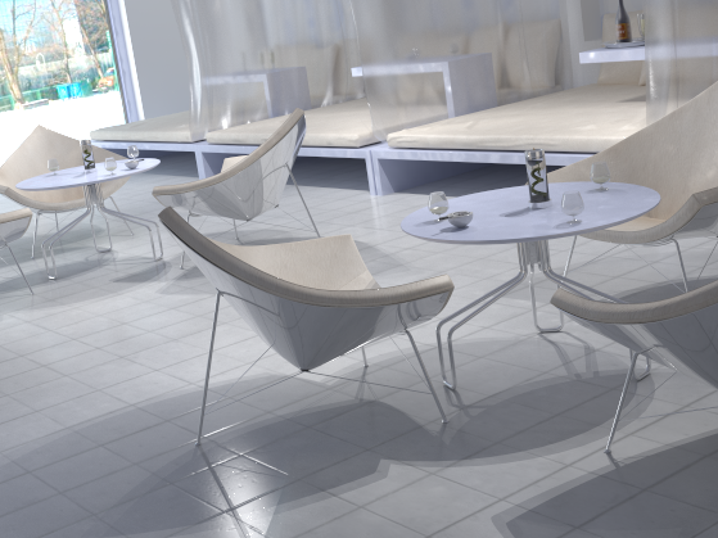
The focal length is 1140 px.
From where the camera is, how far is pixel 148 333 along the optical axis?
16.1 feet

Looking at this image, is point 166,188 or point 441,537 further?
point 166,188

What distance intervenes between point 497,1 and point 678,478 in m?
5.48

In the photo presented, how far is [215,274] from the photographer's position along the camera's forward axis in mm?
3336

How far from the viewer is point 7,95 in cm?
1264

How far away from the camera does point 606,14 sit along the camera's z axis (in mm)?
8115

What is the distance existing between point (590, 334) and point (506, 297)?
642 millimetres

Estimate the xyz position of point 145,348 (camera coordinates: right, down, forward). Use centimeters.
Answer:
(-88, 33, 468)

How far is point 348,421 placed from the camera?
11.8 feet

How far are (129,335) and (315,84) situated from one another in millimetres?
5185

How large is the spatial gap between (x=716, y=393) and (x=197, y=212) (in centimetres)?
326

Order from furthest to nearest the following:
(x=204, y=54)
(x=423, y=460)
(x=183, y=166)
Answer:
(x=183, y=166), (x=204, y=54), (x=423, y=460)

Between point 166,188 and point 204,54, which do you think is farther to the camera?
point 204,54

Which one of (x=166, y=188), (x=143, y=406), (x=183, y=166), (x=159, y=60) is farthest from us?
(x=159, y=60)

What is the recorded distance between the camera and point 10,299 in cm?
590

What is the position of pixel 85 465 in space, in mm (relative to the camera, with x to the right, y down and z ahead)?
(-850, 611, 3518)

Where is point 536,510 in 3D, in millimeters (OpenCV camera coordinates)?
(431, 590, 2865)

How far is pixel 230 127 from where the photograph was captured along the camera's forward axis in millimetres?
9005

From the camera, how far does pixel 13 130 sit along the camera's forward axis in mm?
12737

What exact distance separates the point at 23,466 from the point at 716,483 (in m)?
2.05

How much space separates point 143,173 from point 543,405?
7143 mm

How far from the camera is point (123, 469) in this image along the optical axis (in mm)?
3449

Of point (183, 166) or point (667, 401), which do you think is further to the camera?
point (183, 166)
